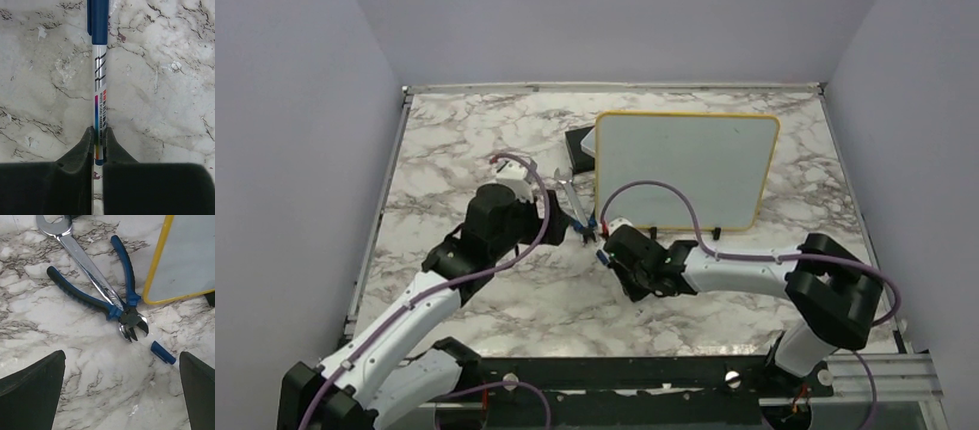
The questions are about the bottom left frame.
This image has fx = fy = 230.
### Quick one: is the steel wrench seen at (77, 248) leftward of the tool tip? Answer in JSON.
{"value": true}

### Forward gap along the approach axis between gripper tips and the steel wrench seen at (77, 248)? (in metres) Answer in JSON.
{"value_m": 0.20}

